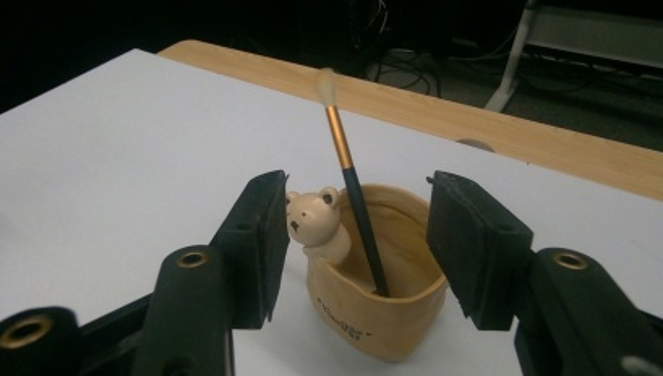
the surface at (359, 13) vs the brush @ (354, 193) farther = The surface at (359, 13).
real distance the cup @ (375, 308) to the brush @ (354, 193) = 0.064 m.
the surface at (610, 46) range from camera = 1.273 m.
farther of the surface at (51, 98) and the cup @ (375, 308) = The surface at (51, 98).
the surface at (571, 12) depth (from camera) = 1.279 m.
distance from camera to the surface at (221, 122) = 0.404 m.
